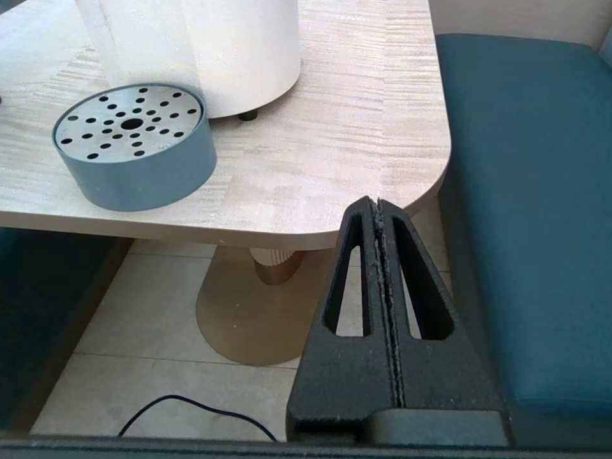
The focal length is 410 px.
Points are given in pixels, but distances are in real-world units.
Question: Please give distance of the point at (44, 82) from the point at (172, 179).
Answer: Around 30.0cm.

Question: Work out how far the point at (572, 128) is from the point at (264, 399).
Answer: Around 95.2cm.

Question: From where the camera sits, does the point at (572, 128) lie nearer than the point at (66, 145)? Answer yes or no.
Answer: No.

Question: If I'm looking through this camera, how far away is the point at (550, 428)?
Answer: Around 56.7cm.

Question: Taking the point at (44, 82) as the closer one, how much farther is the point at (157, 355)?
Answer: Around 53.6cm.

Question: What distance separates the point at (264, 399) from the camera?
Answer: Around 95.4cm.

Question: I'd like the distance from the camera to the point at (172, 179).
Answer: Around 33.8cm.

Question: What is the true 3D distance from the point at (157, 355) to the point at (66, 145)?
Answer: Around 83.1cm.

